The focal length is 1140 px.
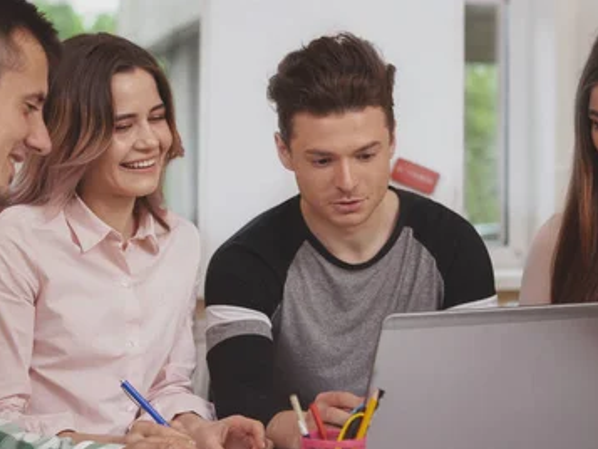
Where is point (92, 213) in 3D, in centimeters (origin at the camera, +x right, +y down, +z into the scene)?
(-37, -2, 203)

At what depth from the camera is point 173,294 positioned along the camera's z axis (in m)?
2.11

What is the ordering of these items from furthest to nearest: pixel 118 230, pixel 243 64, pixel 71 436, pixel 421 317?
1. pixel 243 64
2. pixel 118 230
3. pixel 71 436
4. pixel 421 317

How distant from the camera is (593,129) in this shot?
2.23 meters

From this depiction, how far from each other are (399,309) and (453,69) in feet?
4.92

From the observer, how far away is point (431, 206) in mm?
2112

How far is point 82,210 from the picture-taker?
79.5 inches

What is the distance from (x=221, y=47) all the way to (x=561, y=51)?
1031 mm

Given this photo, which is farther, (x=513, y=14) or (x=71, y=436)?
(x=513, y=14)

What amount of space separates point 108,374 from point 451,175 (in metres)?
1.66

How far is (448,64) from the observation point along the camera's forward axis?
338cm

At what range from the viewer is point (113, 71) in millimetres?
2019

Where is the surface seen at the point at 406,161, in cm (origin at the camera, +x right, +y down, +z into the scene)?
(31, -18, 336)

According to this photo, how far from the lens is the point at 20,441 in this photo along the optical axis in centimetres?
147

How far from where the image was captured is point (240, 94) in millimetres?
3249

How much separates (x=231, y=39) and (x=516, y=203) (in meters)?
1.06

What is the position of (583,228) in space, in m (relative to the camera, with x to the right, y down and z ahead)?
(0.56, 0.01, 2.22)

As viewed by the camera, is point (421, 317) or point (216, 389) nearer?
point (421, 317)

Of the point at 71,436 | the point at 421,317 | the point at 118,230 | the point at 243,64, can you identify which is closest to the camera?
the point at 421,317

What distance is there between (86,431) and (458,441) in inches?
32.2

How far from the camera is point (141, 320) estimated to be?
2.04 meters

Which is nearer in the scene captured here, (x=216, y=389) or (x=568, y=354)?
(x=568, y=354)

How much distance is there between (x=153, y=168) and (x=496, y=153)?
1.84 metres
